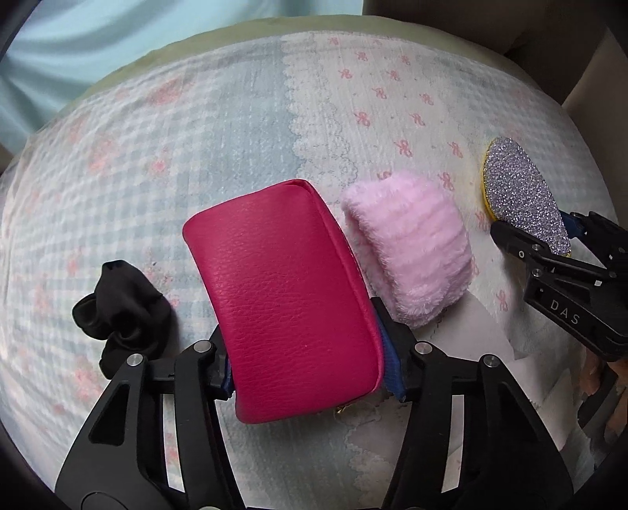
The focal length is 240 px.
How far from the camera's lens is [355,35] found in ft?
0.679

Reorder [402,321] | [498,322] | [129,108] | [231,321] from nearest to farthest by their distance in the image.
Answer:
[231,321], [402,321], [498,322], [129,108]

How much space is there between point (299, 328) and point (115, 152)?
0.226 meters

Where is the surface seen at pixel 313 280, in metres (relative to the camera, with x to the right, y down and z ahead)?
(0.000, 0.014, 0.085)

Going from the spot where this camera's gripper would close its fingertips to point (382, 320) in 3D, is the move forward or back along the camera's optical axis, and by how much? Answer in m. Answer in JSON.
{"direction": "back", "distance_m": 0.039}

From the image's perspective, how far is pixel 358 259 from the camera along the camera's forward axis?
0.135 m

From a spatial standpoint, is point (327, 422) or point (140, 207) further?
point (140, 207)

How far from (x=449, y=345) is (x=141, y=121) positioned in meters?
0.306

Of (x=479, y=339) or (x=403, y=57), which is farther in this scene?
(x=403, y=57)

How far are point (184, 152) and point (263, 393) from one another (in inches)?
6.59

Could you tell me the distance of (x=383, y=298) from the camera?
4.64 inches

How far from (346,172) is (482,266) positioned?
11.2cm

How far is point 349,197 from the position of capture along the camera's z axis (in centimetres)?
11.6

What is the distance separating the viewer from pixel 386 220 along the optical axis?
0.103 m

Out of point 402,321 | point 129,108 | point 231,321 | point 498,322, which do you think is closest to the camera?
point 231,321

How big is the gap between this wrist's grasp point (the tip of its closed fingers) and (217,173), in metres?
0.105

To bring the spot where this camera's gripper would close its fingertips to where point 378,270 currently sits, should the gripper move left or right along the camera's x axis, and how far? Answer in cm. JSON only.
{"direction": "right", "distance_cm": 3.3}

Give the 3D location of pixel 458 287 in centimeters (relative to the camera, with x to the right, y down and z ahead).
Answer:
(7.1, 2.3, 10.3)

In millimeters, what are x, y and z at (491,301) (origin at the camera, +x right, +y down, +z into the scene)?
(119, 41, 127)

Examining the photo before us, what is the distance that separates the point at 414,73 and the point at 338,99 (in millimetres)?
102

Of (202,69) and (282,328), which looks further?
(202,69)

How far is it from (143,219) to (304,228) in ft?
0.412

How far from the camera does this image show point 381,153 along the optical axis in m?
0.157

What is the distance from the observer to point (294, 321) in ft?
0.258

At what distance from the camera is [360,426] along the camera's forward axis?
0.350 ft

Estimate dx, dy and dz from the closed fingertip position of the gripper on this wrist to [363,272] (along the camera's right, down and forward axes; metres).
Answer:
(0.028, -0.017, 0.004)

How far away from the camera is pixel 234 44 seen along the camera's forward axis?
0.204 metres
